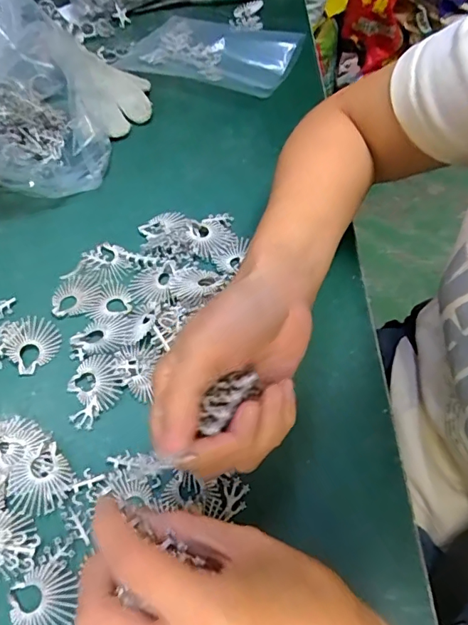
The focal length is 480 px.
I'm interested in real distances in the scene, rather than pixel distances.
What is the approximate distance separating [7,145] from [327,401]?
0.39 m

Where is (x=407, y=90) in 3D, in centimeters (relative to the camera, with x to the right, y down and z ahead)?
(11.5, -14.7, 31.8)

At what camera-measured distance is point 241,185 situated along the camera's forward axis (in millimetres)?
481

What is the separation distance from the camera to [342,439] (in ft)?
1.12

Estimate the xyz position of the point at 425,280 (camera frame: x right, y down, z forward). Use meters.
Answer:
(0.542, -0.090, 1.356)

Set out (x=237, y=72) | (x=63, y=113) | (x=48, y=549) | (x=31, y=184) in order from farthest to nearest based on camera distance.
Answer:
(x=237, y=72)
(x=63, y=113)
(x=31, y=184)
(x=48, y=549)

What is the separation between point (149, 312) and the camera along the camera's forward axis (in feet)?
1.26

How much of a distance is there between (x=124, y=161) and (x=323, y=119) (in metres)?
0.23

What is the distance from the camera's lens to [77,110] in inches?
20.19

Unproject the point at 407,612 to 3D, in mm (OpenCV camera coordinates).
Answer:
(102, 176, 282)

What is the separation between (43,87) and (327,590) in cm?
56.9

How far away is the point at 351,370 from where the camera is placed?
14.61 inches

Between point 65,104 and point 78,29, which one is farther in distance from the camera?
point 78,29

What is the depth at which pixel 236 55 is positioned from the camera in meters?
0.60

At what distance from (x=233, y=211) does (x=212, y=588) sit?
350 mm

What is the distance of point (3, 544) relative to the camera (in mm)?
296

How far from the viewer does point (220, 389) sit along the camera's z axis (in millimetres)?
235

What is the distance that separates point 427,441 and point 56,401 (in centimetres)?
30.3

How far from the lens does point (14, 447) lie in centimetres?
32.7

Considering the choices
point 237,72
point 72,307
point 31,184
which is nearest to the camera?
point 72,307

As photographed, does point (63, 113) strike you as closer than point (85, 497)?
No

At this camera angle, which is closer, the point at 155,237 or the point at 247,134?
the point at 155,237

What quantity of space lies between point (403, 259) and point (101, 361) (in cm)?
125.5
